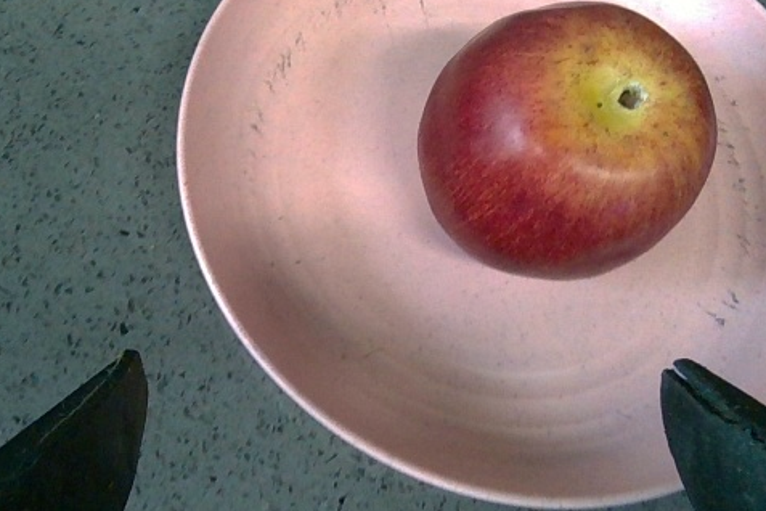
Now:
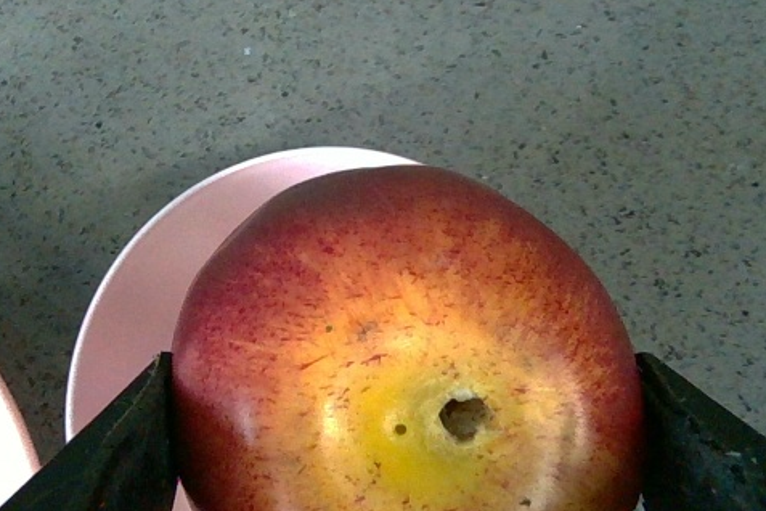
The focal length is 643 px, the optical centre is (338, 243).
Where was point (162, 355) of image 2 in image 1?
on the gripper
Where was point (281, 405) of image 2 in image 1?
moved
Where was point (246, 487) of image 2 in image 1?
moved
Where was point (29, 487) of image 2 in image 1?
on the gripper
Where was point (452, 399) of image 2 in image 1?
moved
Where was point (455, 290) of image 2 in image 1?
moved
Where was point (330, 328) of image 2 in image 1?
moved
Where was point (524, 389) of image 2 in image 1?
moved
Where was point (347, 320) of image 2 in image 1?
moved
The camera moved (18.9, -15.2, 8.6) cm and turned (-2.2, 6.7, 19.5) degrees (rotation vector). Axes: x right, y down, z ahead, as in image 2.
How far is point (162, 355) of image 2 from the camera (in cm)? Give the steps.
Match in image 1: it moves with the camera, so can't triangulate
Estimated depth ≈ 9.7 cm
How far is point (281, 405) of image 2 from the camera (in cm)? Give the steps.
Match in image 1: it moved, so can't triangulate
Estimated depth ≈ 8.0 cm
